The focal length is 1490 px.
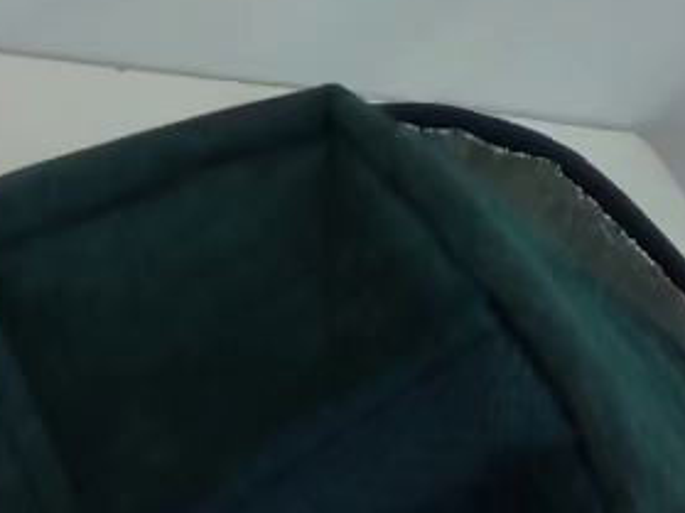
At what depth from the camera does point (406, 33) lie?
0.679 meters

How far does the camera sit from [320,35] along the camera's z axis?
0.640 meters

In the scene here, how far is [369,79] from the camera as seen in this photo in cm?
70.6

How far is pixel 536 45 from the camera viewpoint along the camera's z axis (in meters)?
0.766

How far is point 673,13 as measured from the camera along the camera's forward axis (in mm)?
818

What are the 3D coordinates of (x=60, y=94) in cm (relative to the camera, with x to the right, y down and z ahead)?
(-10.4, -6.0, 54.8)

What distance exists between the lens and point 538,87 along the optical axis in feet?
2.689

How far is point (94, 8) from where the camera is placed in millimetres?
538

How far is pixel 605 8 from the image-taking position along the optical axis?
0.766 meters

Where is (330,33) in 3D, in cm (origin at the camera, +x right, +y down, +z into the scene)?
(-0.5, -9.7, 64.3)

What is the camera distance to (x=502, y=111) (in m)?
0.820
